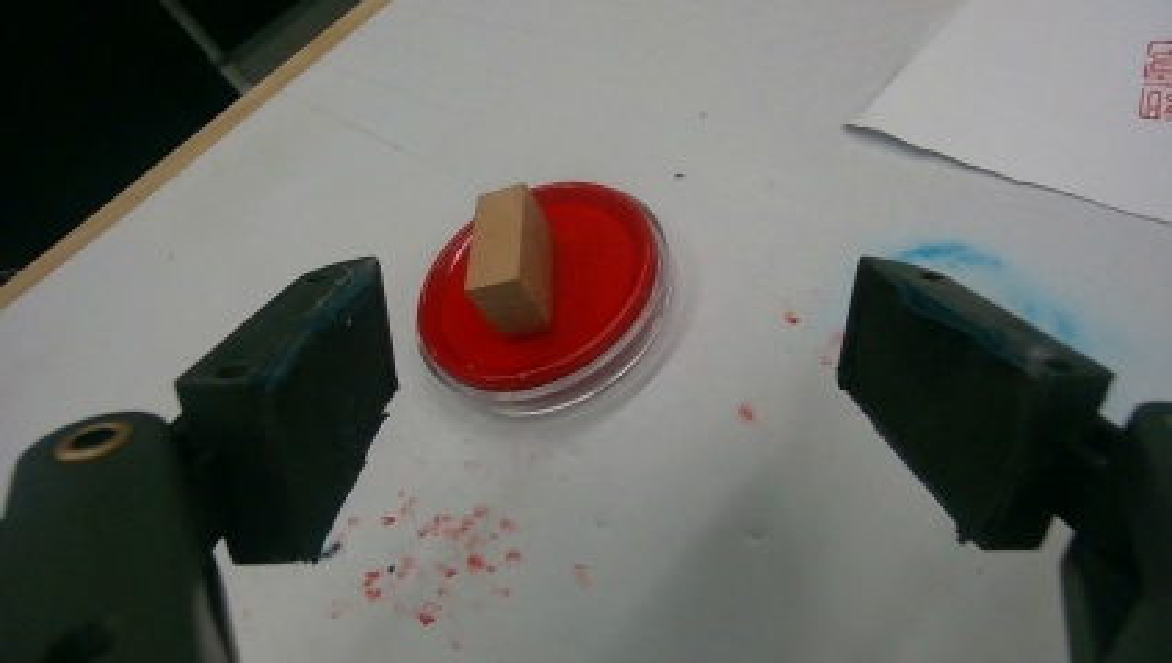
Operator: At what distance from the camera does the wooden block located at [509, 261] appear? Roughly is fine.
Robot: 15 cm
